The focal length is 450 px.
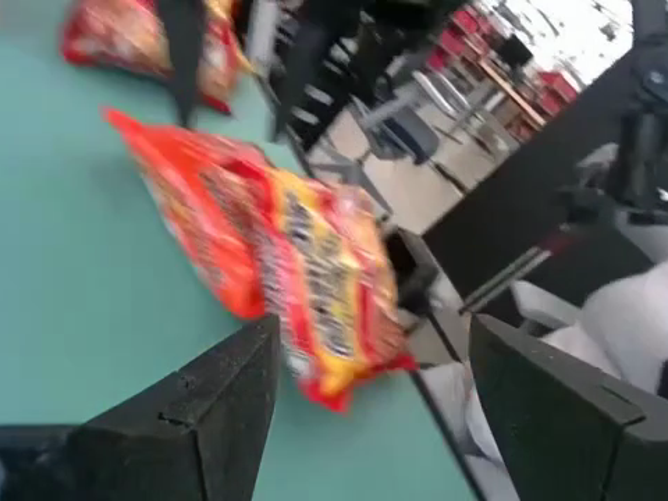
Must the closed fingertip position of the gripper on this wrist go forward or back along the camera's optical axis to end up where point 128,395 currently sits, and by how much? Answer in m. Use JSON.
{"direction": "forward", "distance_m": 0.070}

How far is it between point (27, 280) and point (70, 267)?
0.019 metres

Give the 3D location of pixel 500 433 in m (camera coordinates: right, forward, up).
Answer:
(0.034, 0.091, -0.038)

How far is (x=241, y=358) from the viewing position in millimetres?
80

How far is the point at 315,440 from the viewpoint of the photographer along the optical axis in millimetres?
222

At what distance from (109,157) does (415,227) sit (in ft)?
8.265

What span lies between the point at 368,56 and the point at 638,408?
0.698 meters

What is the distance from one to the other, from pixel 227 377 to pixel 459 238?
7.826 ft

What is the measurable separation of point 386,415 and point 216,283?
0.129 meters

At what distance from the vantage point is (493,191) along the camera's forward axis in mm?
2268

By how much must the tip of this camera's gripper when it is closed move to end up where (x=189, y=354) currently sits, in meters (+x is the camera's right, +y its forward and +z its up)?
(-0.078, 0.101, -0.028)

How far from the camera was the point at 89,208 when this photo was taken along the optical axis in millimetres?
229

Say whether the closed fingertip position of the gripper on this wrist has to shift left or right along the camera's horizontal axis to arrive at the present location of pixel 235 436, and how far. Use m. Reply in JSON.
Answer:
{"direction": "left", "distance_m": 0.027}

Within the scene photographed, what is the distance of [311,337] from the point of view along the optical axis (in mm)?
213

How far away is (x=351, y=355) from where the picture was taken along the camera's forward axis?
0.742 feet

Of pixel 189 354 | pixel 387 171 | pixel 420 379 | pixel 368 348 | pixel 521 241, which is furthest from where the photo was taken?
pixel 387 171

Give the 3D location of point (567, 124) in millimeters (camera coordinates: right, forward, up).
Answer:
(1070, 2061, 578)

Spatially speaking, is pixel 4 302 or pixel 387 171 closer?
pixel 4 302

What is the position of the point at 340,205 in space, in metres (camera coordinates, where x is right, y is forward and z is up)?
(0.004, 0.269, 0.027)

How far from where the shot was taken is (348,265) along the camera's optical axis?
24.9cm

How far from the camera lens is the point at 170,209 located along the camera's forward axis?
0.244 metres

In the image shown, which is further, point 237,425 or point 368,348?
point 368,348

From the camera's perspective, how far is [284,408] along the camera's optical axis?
0.732 feet

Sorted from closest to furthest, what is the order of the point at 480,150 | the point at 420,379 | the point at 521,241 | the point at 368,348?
the point at 368,348 → the point at 420,379 → the point at 521,241 → the point at 480,150

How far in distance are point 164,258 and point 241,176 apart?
59 millimetres

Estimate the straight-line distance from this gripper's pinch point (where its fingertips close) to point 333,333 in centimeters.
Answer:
11.6

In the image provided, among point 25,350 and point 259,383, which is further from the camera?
point 25,350
